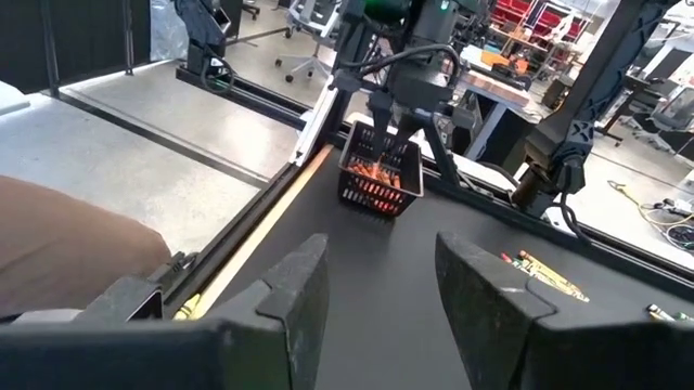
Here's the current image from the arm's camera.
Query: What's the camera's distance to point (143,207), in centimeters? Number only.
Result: 141
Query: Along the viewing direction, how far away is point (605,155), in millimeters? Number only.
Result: 4224
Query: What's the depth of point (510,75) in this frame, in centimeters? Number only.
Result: 186
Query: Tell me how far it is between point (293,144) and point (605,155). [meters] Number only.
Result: 4.02
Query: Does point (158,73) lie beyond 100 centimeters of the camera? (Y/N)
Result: Y
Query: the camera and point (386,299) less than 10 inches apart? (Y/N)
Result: N
